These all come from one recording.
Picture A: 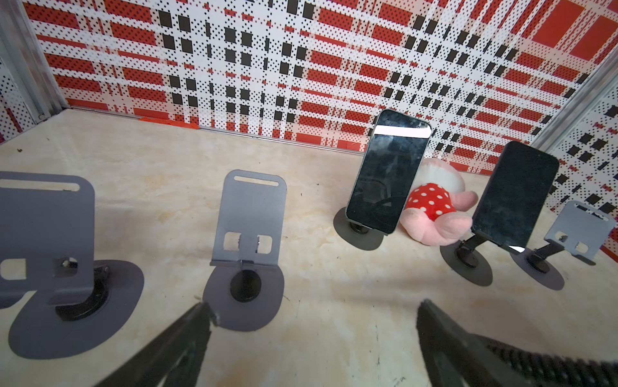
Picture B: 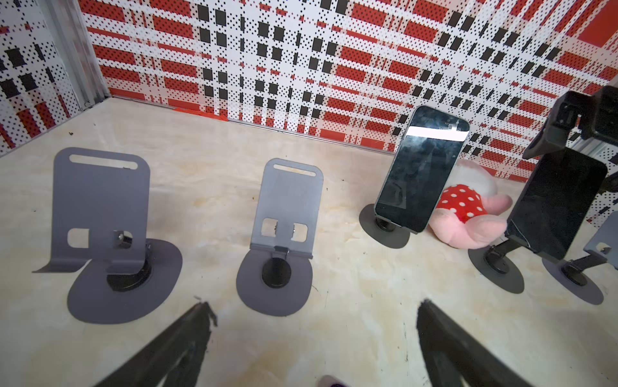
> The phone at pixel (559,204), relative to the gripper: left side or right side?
right
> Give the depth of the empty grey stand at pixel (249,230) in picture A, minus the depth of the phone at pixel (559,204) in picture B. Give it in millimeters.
-95mm
